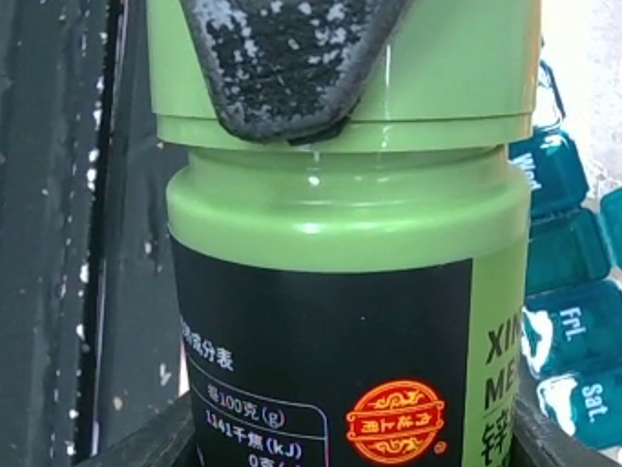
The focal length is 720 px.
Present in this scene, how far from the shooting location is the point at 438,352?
3.36 inches

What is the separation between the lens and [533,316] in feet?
0.810

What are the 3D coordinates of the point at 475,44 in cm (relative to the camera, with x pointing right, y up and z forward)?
(1.8, 2.0, 8.0)

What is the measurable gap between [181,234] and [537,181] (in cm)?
19.3

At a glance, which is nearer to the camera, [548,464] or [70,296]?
[548,464]

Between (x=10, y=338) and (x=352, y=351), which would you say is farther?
(x=10, y=338)

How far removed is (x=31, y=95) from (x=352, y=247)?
27.7cm

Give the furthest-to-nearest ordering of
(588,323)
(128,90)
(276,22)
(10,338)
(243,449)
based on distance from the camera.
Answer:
(128,90) > (10,338) > (588,323) > (243,449) > (276,22)

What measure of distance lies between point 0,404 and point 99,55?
0.152m

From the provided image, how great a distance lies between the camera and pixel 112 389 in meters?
0.300

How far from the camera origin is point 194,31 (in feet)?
0.236

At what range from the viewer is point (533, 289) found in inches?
10.30

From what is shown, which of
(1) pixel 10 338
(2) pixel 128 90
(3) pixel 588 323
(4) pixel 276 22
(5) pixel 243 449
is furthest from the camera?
(2) pixel 128 90

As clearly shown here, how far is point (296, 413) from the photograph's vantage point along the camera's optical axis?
3.42 inches

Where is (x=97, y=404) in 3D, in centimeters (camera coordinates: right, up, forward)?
(-8.8, -7.1, 29.8)

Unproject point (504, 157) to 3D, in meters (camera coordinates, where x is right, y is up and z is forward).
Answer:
(0.024, 0.009, 0.090)

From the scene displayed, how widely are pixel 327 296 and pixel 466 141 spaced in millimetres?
23

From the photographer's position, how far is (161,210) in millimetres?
311

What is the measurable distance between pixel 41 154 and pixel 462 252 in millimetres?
268

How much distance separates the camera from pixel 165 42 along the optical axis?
87 millimetres

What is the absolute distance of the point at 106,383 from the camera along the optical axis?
0.985ft

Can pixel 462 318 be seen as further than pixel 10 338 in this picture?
No

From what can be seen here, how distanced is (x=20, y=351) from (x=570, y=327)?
0.217 metres
